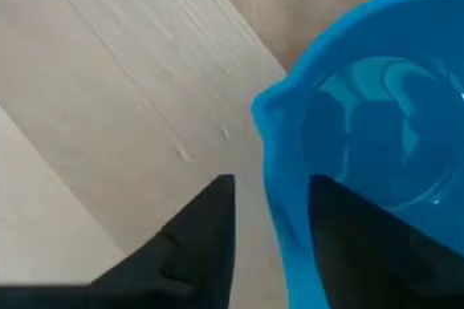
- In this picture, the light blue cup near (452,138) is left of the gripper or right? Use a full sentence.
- In the photo, the light blue cup near (452,138) is found to the right of the gripper.
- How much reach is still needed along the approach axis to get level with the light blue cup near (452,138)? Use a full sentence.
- The fingertips would draw even with the light blue cup near (452,138) after a forward move of 0.045 m.
